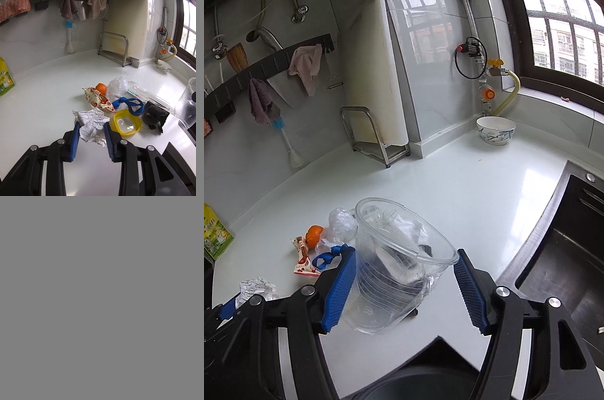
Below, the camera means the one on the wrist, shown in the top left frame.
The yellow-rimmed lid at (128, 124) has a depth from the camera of 22.8 cm.
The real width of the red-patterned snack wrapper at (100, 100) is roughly 4.0 cm.
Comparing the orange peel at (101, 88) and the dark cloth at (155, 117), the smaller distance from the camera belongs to the dark cloth.
